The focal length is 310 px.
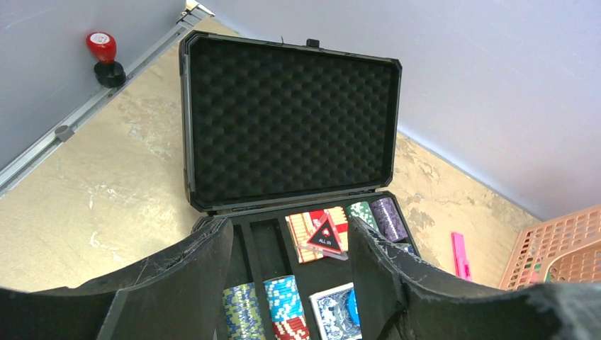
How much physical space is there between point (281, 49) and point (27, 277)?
386 mm

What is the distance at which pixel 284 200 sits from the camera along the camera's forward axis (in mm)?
431

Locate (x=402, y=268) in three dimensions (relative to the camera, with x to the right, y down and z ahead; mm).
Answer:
(27, 26, 84)

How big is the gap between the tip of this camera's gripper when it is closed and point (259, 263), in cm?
24.7

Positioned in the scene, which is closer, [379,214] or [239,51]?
[239,51]

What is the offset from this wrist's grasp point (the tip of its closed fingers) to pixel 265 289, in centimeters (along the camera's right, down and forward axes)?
(-4.0, 11.4, 21.4)

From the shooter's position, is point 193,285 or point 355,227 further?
point 355,227

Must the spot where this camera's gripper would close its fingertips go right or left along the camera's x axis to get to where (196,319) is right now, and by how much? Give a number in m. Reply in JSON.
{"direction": "left", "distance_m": 0.027}

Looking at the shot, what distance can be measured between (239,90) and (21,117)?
27.7 centimetres

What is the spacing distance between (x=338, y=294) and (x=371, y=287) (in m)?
0.316

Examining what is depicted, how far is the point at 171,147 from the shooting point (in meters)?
0.454

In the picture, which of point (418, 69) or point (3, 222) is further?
point (418, 69)

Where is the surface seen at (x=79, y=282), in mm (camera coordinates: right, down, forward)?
(-251, 122, 335)

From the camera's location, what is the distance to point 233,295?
1.094 feet

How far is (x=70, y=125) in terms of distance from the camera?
0.427 m

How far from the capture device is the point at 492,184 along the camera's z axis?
75.2 cm

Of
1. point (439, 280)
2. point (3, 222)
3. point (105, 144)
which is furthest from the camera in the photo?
point (105, 144)

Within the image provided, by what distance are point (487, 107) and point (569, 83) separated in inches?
5.06

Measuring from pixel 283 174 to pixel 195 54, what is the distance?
7.59 inches

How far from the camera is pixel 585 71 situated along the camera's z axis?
1.688 ft

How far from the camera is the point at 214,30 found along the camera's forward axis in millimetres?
630

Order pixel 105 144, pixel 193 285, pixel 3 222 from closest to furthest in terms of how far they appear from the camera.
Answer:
1. pixel 193 285
2. pixel 3 222
3. pixel 105 144

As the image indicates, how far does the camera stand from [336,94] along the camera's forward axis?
1.518ft

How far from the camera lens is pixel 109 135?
1.393 feet

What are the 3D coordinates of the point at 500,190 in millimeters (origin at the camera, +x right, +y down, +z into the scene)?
(490, 43, 756)

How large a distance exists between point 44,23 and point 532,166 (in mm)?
904

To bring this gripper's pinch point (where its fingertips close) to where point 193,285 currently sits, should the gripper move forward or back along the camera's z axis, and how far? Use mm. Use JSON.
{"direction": "back", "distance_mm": 54}
